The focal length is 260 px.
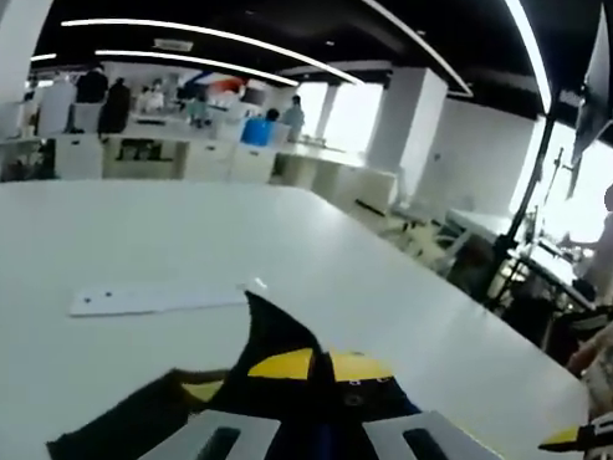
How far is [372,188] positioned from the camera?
318.8 centimetres

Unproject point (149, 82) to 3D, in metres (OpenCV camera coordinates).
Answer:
(-3.403, -3.191, 4.285)

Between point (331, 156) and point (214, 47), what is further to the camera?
point (214, 47)

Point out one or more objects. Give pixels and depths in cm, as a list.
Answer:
- thin white strip [152, 300]: 29.7 cm

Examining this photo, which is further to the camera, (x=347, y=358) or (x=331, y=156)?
(x=331, y=156)

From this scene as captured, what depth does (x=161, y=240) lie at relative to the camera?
0.433m

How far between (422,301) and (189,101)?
5.730 m

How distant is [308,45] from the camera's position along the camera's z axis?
3.907m

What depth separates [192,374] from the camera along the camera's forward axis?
220 millimetres

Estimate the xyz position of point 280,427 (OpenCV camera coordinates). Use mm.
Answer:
(-8, 56, 60)

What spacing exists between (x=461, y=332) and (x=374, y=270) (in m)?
0.224

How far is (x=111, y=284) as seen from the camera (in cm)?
29.1

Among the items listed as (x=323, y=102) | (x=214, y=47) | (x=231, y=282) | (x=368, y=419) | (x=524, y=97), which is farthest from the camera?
(x=323, y=102)

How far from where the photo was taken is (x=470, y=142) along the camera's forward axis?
3.578m

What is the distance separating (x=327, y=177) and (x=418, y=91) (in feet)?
6.976

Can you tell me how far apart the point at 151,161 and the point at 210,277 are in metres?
4.203

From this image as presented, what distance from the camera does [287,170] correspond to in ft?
9.831

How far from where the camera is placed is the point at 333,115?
5.440 m
